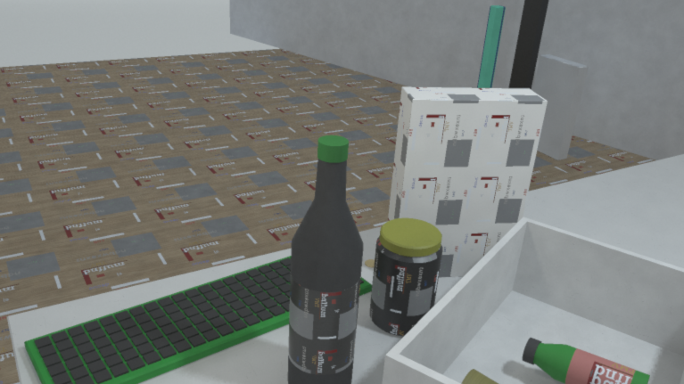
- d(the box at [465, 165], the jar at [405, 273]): 198mm
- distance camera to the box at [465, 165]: 875mm
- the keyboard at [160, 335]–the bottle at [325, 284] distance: 256mm
